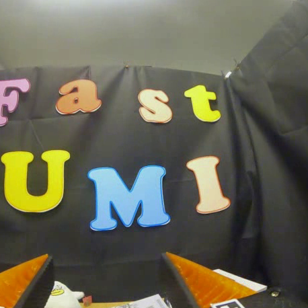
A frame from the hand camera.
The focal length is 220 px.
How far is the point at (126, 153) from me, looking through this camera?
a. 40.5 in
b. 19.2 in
a.
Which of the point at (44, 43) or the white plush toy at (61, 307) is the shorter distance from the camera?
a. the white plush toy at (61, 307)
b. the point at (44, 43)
a.
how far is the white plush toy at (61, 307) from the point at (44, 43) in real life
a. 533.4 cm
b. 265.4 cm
b.
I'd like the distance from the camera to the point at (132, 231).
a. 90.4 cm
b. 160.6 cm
a.
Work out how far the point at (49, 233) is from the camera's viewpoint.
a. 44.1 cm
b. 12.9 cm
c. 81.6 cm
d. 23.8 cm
c.
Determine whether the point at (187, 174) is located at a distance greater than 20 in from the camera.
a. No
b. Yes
b.
